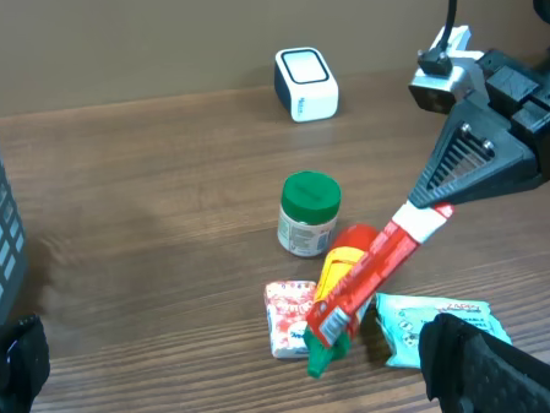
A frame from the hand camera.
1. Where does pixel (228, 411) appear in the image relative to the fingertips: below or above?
below
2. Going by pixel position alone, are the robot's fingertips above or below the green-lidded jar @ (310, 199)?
below
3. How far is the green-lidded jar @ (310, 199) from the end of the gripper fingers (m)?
0.35 metres
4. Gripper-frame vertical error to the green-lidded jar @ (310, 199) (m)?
down by 0.13 metres
